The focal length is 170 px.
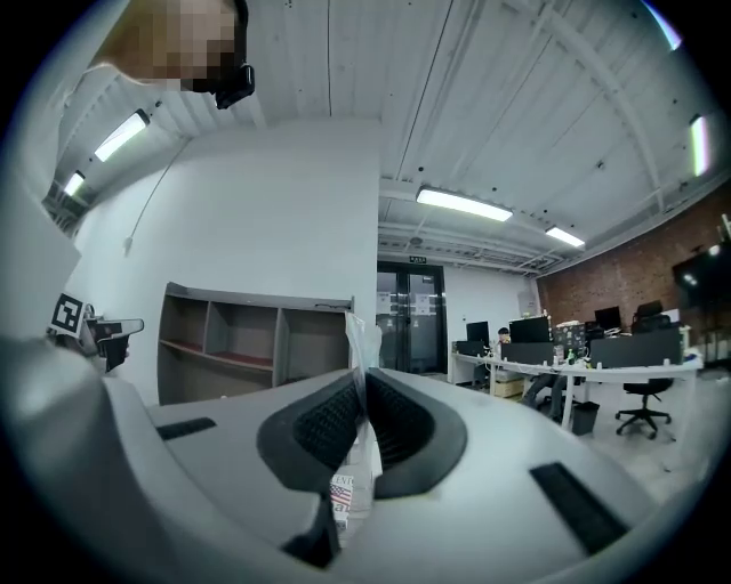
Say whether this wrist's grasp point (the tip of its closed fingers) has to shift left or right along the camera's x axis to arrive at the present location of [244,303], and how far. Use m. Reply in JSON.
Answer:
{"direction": "left", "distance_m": 0.447}

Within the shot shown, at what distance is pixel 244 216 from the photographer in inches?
30.64

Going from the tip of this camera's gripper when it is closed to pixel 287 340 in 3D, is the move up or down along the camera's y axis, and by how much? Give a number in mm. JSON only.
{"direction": "down", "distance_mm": 159}

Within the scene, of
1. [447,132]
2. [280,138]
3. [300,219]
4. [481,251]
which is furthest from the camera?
[481,251]

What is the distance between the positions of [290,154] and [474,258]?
161.06 inches

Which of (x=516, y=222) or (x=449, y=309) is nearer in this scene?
(x=516, y=222)

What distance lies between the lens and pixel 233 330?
628 millimetres

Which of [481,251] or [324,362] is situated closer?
[324,362]

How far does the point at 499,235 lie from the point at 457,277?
137.2 centimetres

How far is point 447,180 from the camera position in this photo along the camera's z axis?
181.6 cm

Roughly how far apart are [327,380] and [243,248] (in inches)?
35.69

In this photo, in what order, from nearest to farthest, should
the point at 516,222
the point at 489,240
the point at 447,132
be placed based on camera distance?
the point at 447,132, the point at 516,222, the point at 489,240

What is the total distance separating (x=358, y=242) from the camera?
0.802 meters

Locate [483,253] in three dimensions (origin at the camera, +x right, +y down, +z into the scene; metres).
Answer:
(2.618, -0.735, 3.489)

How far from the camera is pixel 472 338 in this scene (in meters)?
2.897

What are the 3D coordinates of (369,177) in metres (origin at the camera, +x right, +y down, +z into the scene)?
(0.001, -0.653, 0.935)

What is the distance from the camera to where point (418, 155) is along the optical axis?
154.2 centimetres

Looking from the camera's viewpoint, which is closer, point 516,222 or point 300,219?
point 300,219

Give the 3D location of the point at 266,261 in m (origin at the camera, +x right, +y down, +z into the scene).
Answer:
(-0.475, -0.112, 0.725)

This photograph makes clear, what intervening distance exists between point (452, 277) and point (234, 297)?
4071 mm

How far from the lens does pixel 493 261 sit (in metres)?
3.708

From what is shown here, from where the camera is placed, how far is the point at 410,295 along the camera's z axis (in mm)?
3671

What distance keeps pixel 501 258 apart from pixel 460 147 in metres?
3.299

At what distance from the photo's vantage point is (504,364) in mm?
1892

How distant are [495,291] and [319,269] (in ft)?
15.145

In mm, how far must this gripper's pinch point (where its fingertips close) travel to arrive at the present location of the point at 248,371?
758

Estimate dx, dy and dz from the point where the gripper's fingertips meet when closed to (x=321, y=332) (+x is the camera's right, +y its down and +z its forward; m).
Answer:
(-0.187, 0.137, 0.565)
